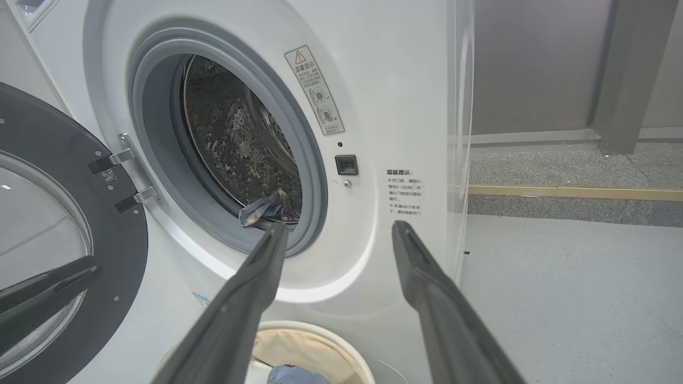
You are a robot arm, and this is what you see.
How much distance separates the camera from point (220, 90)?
57.0cm
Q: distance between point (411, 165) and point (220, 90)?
51.4cm
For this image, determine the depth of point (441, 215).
23.4cm
